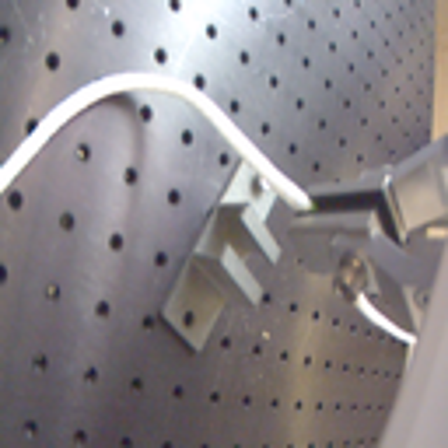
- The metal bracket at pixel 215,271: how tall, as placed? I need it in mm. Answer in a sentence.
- The metal bracket at pixel 215,271 stands 29 mm high.
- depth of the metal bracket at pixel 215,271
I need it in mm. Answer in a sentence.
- The metal bracket at pixel 215,271 appears at a camera distance of 184 mm.
